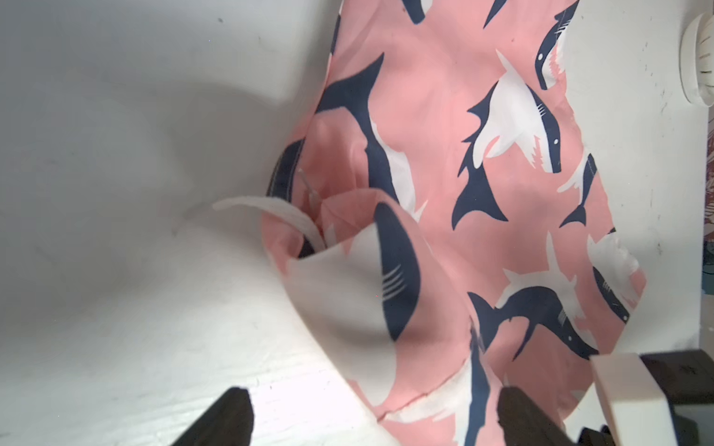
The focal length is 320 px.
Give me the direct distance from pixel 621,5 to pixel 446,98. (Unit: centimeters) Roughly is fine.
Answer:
31 cm
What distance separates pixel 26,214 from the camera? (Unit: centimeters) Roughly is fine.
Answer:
11 cm
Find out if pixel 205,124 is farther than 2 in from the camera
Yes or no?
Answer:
yes
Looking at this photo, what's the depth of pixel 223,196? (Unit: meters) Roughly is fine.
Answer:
0.14 m
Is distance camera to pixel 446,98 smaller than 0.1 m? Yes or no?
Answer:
no
